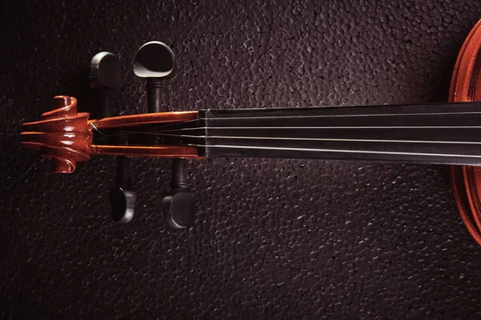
Would you say the violin scroll is wider than 90 mm?
1) No
2) Yes
Answer:
1
